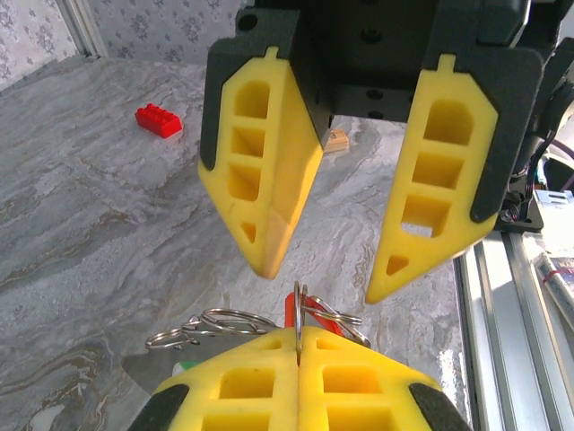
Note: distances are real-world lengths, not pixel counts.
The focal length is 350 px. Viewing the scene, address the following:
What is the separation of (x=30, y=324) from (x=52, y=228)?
0.380ft

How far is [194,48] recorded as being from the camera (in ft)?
2.400

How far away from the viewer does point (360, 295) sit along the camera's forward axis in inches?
12.16

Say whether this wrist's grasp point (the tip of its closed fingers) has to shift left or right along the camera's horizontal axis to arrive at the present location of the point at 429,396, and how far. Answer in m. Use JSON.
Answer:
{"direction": "right", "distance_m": 0.022}

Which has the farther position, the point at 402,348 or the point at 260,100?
the point at 402,348

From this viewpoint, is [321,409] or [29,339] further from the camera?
[29,339]

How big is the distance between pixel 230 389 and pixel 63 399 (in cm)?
25.9

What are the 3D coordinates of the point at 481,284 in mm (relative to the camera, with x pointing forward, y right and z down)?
(315, 171, 61)

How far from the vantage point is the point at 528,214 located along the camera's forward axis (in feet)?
1.186

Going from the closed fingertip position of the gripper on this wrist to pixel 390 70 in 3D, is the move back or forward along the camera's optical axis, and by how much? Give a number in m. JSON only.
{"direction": "forward", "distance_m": 0.027}

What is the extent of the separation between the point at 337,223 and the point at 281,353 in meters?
0.299

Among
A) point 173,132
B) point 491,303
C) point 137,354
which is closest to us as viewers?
point 137,354

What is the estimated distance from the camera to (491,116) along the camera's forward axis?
81 millimetres

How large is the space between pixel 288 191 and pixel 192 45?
2.402 feet

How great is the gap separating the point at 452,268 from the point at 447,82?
280 millimetres

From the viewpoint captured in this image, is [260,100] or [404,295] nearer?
[260,100]

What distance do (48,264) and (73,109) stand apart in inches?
12.63

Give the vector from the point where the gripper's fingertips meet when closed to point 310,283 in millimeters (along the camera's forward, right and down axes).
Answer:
(226, 16, 26)

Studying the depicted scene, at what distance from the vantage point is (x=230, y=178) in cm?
10.5

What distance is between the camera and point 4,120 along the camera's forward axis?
532mm

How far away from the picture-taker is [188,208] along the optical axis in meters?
0.389

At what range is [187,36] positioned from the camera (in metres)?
0.714

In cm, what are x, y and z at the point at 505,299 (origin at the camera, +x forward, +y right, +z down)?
(30.4, 18.7, 7.3)

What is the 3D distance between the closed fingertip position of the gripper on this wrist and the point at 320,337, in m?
0.013

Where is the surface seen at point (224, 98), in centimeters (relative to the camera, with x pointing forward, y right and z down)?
(10.2, -1.9, -3.4)

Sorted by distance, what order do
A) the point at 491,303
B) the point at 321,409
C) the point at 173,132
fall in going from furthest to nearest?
the point at 173,132 > the point at 491,303 > the point at 321,409

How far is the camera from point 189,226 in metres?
0.371
